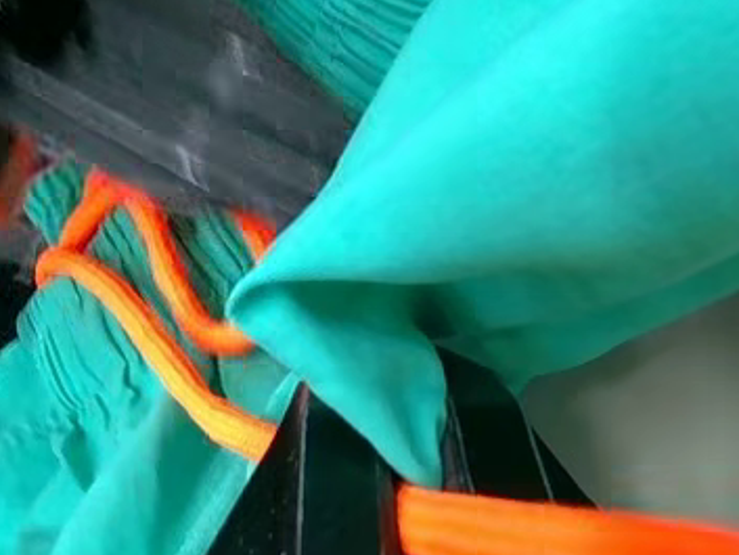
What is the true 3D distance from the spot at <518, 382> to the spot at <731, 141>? 0.043m
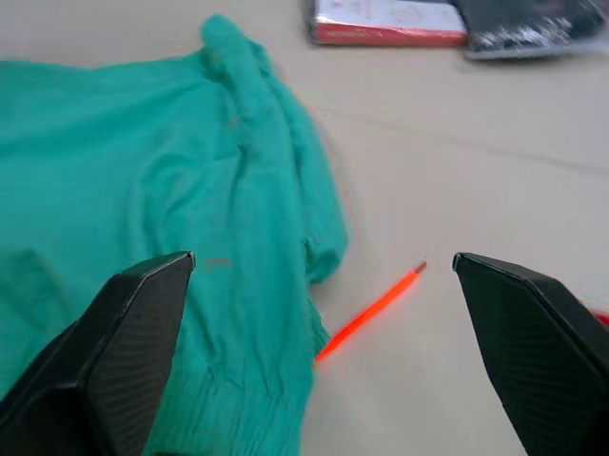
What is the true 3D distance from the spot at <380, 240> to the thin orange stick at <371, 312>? 0.047m
